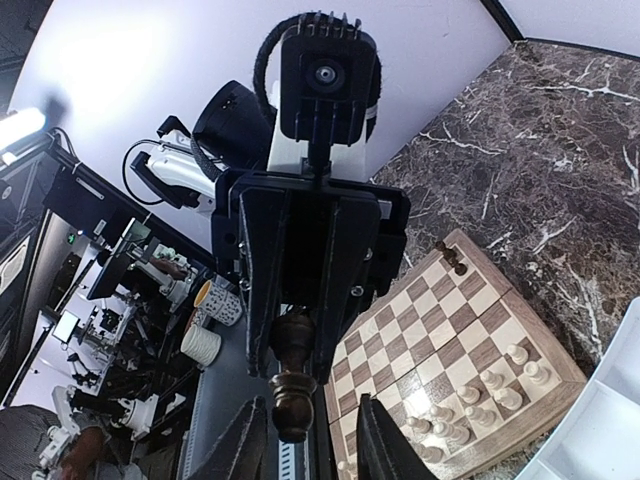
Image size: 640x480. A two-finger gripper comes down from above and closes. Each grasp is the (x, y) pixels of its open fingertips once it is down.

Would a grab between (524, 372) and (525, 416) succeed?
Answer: No

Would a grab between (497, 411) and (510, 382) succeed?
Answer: Yes

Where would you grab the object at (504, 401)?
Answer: [[502, 418], [509, 378]]

